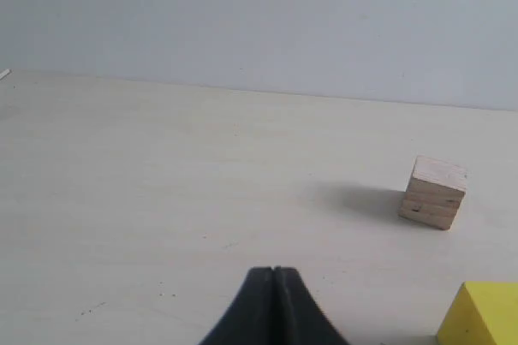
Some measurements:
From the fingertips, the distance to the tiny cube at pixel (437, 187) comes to 326 millimeters.
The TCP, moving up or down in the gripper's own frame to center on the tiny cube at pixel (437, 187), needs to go 72 millimeters down.
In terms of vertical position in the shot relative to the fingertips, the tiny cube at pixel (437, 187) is further up.
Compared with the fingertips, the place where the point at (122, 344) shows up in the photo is lower.
